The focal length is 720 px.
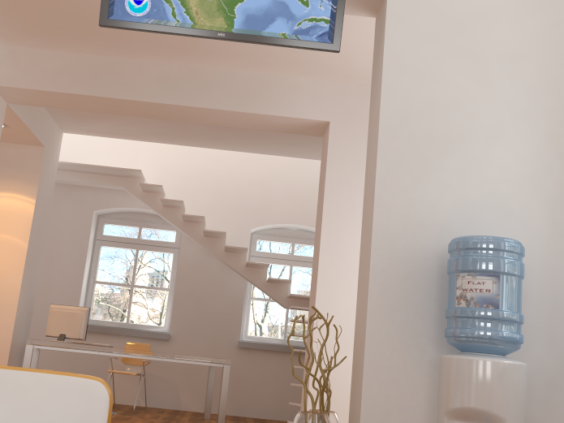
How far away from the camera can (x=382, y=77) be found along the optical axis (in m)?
4.18

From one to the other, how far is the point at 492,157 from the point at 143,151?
7206mm

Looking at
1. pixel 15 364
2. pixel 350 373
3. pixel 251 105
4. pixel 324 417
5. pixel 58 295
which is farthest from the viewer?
pixel 58 295

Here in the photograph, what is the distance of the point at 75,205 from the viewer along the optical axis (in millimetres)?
10307

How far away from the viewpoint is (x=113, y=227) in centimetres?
1239

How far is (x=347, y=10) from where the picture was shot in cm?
456

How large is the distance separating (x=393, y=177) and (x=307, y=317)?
8.51 m

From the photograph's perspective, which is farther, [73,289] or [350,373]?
[73,289]

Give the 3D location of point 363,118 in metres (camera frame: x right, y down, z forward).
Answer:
(0.75, -0.87, 6.71)

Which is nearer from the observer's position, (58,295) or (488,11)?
(488,11)

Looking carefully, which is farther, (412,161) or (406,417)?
(412,161)

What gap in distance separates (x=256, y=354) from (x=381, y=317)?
642 cm

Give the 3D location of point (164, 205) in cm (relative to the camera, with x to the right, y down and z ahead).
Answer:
(-158, -9, 960)

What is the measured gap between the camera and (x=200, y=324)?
33.2 feet

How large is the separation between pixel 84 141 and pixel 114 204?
105 cm

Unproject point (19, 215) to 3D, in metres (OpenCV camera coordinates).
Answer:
(-3.08, 0.05, 8.31)

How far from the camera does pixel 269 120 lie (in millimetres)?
6811

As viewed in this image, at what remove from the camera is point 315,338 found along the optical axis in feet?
20.6

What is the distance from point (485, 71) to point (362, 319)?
1.62 metres

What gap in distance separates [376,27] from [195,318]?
6.43 meters

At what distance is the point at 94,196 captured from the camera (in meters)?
10.4

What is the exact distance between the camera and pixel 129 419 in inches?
313

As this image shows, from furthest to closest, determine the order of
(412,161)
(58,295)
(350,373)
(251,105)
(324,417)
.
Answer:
(58,295)
(251,105)
(350,373)
(412,161)
(324,417)
